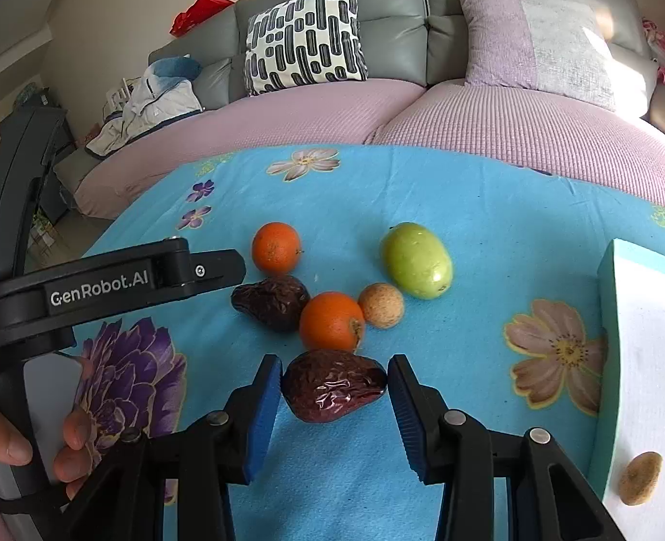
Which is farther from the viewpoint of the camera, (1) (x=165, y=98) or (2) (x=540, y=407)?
(1) (x=165, y=98)

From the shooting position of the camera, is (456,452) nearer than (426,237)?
Yes

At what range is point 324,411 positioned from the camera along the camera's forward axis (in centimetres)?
10.8

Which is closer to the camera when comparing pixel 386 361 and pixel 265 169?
pixel 386 361

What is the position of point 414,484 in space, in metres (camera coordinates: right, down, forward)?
(0.036, 0.092, 0.100)

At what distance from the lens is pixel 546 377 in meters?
0.118

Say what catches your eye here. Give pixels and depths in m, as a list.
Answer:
- blue flowered cloth (503, 225): 0.200 m
- green fruit (417, 261): 0.159 m
- wrinkled dark date (334, 391): 0.109 m
- small tan round fruit (380, 306): 0.156 m

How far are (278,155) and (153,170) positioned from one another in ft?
1.727

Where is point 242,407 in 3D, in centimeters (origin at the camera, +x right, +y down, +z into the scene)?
(-2.7, 4.1, 8.0)

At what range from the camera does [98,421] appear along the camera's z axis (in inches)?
5.62

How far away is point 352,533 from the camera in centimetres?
8.9

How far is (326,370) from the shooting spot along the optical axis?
0.113m

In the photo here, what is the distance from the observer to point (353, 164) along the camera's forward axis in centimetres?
30.5

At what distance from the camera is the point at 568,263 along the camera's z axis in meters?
0.161

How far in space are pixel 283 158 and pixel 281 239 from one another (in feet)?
0.649

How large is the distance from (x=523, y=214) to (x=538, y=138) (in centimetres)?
19.4

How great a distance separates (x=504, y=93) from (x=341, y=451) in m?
0.633

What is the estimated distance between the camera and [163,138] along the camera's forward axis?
2.515 ft
